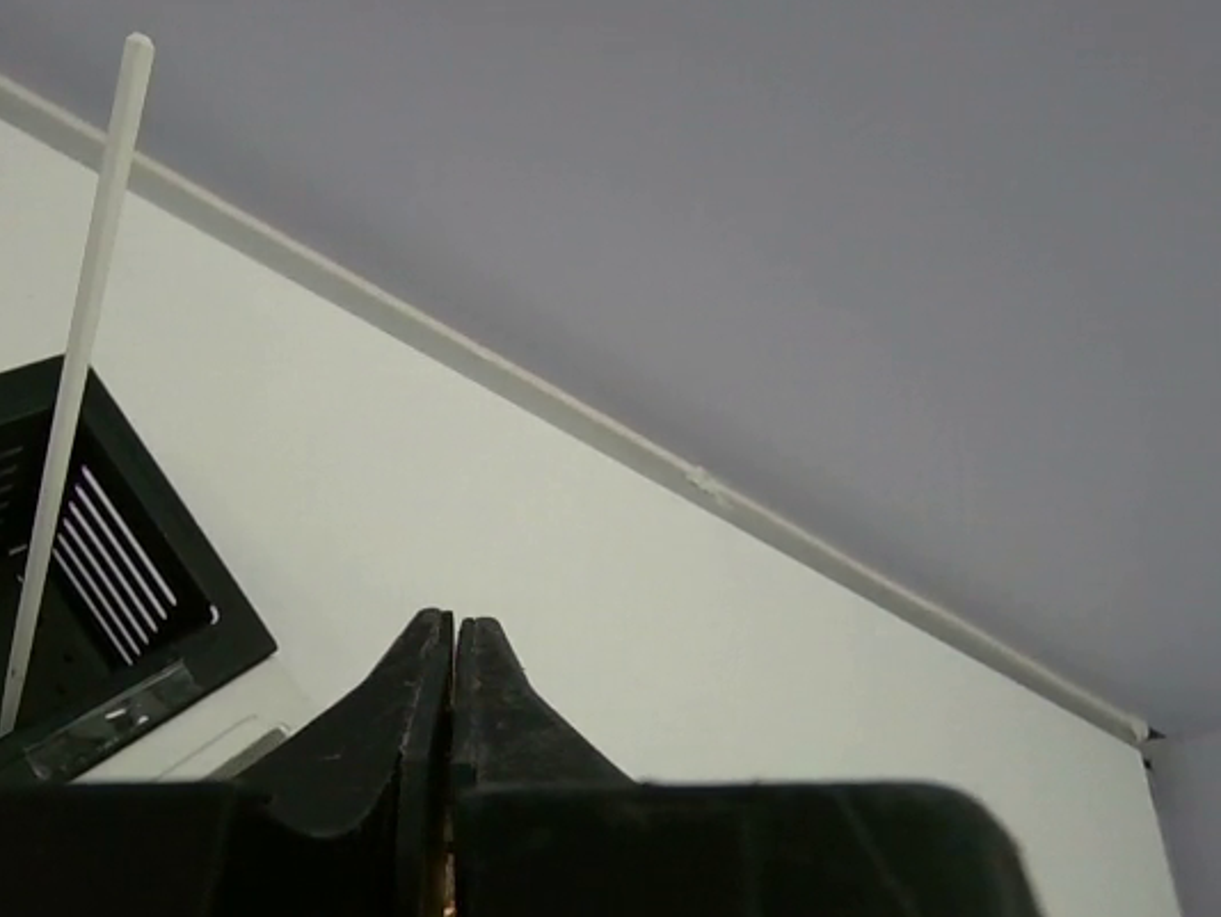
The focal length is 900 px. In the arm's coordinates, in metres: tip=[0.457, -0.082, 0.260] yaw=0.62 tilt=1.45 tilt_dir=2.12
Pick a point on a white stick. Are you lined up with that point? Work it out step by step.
White stick: pixel (136, 67)
Going straight down, the gripper lands at: (140, 875)
Gap right in the image: about -0.075 m
Gap up in the image: about 0.157 m
Image right, in the arm's axes = (cos(yaw), sin(yaw)) = (cos(0.62), sin(0.62)) = (0.814, 0.581)
Image up, in the arm's axes = (-sin(yaw), cos(yaw)) = (-0.581, 0.814)
Move = gap right * image right + gap up * image up = -0.075 * (0.814, 0.581) + 0.157 * (-0.581, 0.814) = (-0.152, 0.084) m
Target = tip + move = (0.457, -0.082) + (-0.152, 0.084) = (0.305, 0.002) m
Length of the move = sqrt((-0.152)^2 + 0.084^2) = 0.174 m
Lined up (within 0.02 m)? 0.174 >= 0.02, so no
